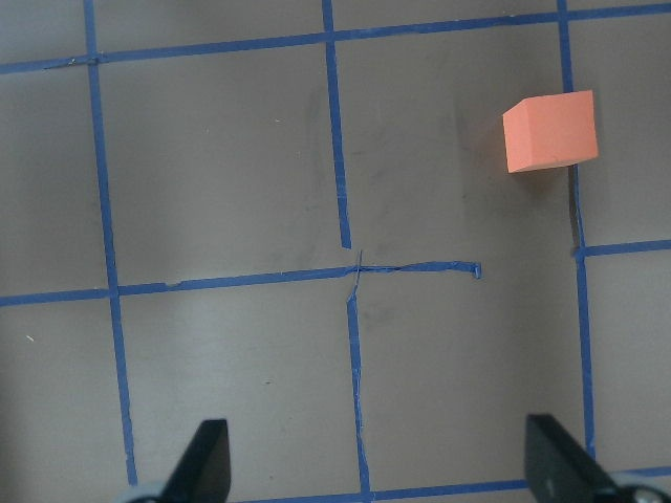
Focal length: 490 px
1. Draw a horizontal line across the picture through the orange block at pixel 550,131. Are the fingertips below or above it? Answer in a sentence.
In the picture, the fingertips are below the orange block at pixel 550,131.
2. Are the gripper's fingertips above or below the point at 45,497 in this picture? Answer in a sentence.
The gripper's fingertips appear above the point at 45,497 in the picture.
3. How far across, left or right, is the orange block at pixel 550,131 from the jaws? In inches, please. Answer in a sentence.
Taken left-right from the claw, the orange block at pixel 550,131 is located 6.9 inches right.
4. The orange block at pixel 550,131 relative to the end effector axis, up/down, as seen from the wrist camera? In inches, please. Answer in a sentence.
To bring the jaws onto the orange block at pixel 550,131 vertically in the wrist view, the gripper should travel 5.4 inches up.
